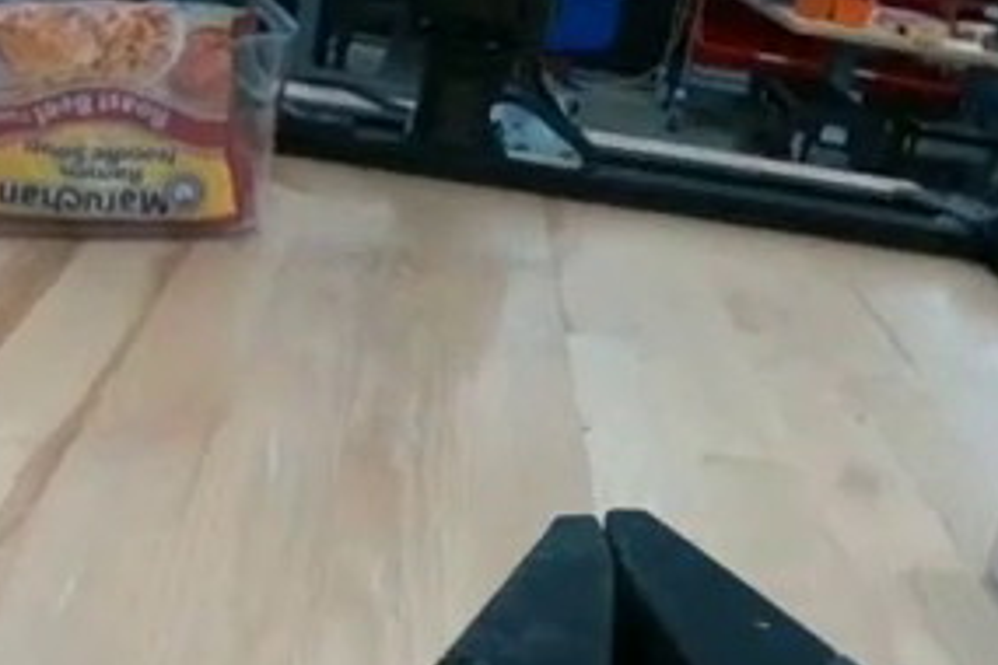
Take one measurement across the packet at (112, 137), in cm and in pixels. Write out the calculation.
Actual span: about 10.3 cm
Endpoints: (112, 1), (112, 225)
Apparent span = 225 - 1 = 224 px
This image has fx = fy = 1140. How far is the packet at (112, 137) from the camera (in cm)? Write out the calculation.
Depth = focal length * actual span / apparent span = 1140 * 10.3 / 224 = 52.4 cm
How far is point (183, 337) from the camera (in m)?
0.471
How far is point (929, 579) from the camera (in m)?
0.401
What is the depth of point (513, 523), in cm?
39.1
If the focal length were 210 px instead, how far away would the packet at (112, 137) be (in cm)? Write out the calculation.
Depth = focal length * actual span / apparent span = 210 * 10.3 / 224 = 9.7 cm
